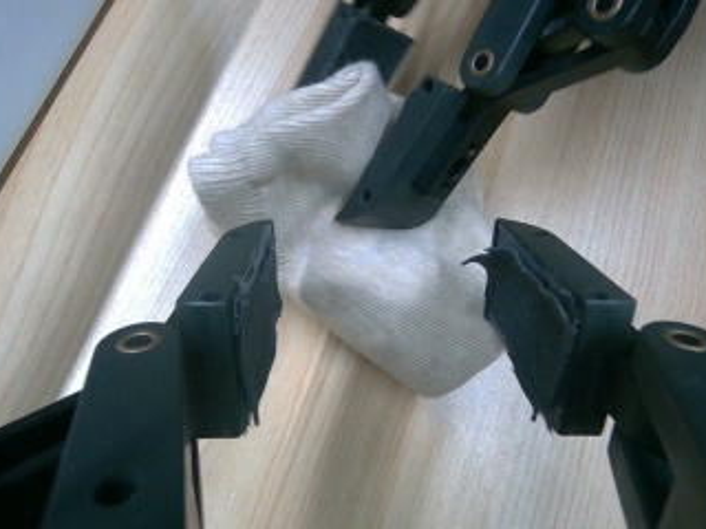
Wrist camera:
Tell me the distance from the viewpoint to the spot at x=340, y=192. around 11.9 centimeters
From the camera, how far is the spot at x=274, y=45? around 16.0 centimeters
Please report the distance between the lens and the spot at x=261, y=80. around 15.6 centimeters
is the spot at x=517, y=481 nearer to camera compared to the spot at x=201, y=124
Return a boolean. true
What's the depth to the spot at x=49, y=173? around 14.4 centimeters
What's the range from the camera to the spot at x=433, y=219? around 12.3 centimeters
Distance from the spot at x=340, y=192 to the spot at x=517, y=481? around 9.1 centimeters
